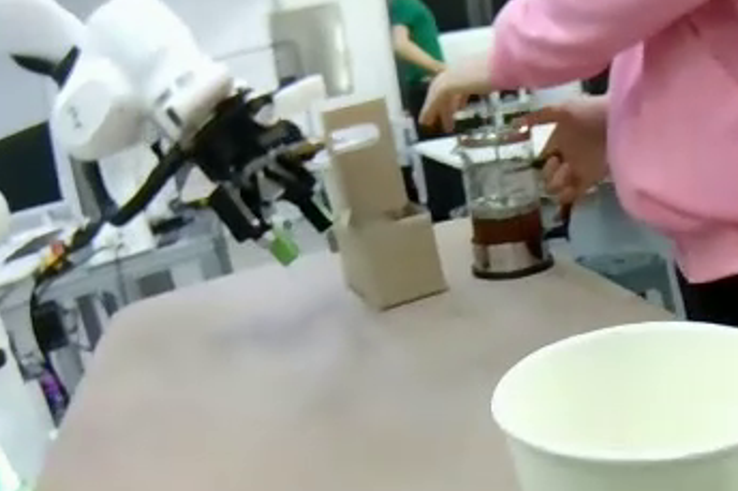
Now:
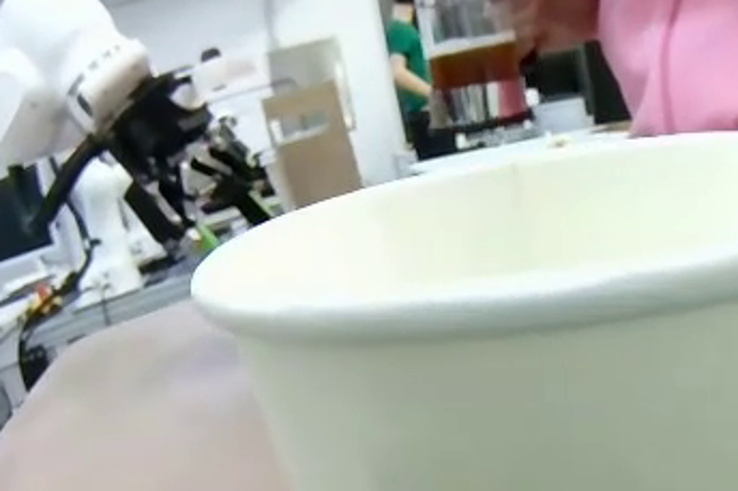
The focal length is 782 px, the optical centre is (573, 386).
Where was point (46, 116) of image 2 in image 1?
[130, 119]
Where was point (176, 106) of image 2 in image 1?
[256, 123]
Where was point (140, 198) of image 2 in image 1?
[224, 203]
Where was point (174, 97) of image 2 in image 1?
[256, 117]
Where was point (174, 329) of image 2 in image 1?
[225, 306]
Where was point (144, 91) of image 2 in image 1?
[228, 108]
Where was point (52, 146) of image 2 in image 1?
[132, 143]
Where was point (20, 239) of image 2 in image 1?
[28, 194]
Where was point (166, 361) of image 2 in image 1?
[227, 337]
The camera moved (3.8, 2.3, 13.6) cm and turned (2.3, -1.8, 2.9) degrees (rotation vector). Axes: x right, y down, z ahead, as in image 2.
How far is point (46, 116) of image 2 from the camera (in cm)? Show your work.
Same point in image 1: (130, 119)
Lens distortion: too large to triangulate
Estimated depth ≈ 56.7 cm
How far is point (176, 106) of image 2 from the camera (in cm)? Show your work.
Same point in image 1: (256, 123)
Lens distortion: too large to triangulate
Estimated depth ≈ 57.3 cm
